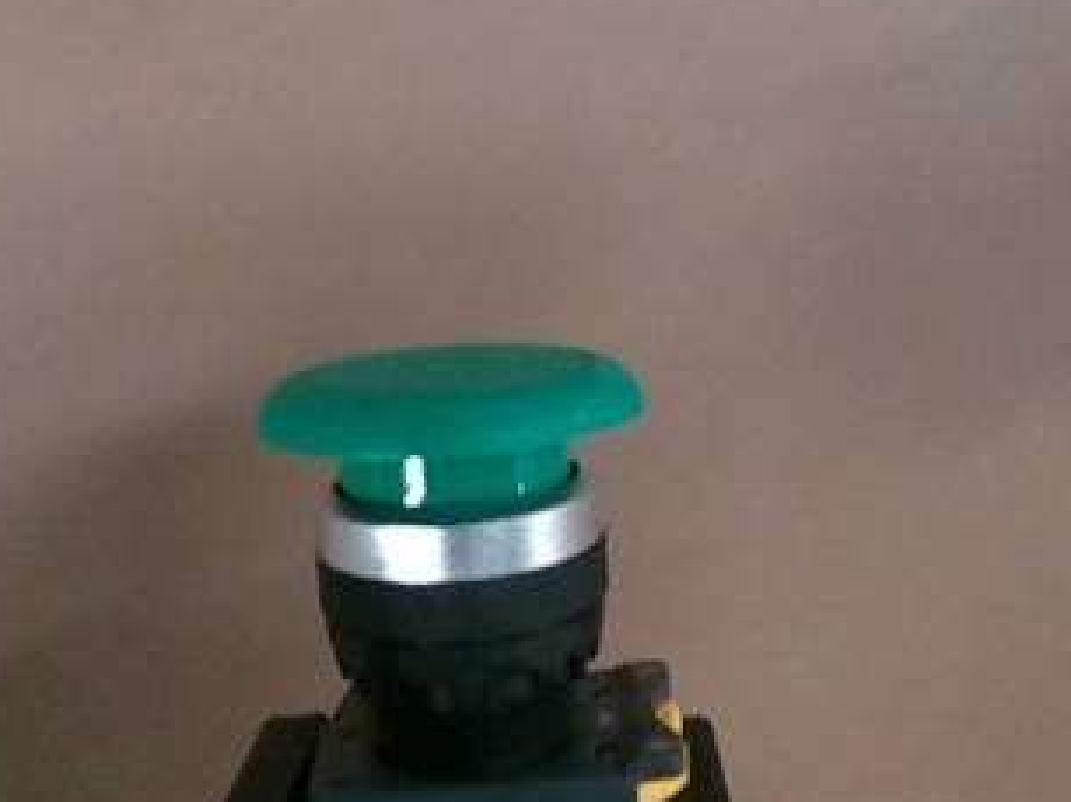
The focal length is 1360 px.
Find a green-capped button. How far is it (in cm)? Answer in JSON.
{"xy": [439, 429], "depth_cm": 12.8}
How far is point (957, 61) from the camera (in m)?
0.282
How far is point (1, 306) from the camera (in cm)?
28.0
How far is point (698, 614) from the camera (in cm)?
30.0
